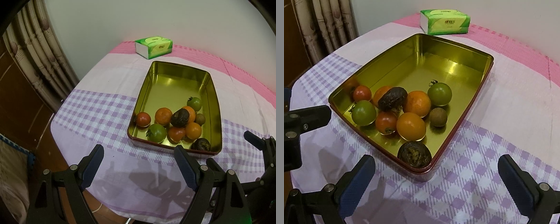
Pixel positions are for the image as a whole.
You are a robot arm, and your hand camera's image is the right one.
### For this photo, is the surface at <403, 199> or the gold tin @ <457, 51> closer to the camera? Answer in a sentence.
Between the surface at <403, 199> and the gold tin @ <457, 51>, the one closer to the camera is the surface at <403, 199>.

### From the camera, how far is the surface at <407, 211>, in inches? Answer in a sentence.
The range from the camera to the surface at <407, 211> is 5.4 inches.

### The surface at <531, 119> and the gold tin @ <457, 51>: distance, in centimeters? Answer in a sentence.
Between the surface at <531, 119> and the gold tin @ <457, 51>, the distance is 19.1 centimeters.

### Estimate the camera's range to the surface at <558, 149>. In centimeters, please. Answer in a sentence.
In this image, the depth of the surface at <558, 149> is roughly 15.9 centimeters.

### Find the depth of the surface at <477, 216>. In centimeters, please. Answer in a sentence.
Measured from the camera, the surface at <477, 216> is 12.5 centimeters away.

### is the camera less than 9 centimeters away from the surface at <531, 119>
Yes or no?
no

